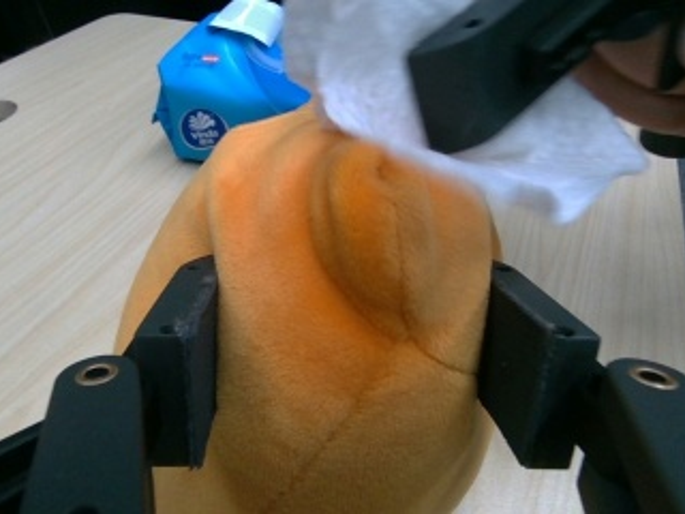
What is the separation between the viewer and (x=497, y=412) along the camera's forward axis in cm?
8.5

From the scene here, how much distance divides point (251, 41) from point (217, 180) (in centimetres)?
23.8

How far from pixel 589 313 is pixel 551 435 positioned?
182 millimetres

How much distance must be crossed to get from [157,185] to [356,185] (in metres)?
0.262

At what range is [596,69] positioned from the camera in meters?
0.160

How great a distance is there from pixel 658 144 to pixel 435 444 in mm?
158

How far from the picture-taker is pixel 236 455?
3.20 inches

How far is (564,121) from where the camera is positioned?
9.5 centimetres

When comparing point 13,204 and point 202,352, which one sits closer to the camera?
point 202,352

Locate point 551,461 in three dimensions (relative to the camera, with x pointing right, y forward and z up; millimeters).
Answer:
(34, 79, -34)

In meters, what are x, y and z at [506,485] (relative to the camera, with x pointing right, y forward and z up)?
(0.060, 0.178, -0.085)

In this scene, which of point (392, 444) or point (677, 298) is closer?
point (392, 444)

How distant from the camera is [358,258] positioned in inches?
3.02

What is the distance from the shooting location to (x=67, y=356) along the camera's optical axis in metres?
0.208

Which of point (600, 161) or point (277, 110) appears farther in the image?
point (277, 110)

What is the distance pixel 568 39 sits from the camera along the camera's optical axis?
8.6 cm

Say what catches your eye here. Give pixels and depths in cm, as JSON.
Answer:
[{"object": "wipe", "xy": [534, 161], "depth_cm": 9.3}, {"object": "plush toy", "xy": [352, 279], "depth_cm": 7.9}]

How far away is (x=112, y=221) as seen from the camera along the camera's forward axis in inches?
10.85
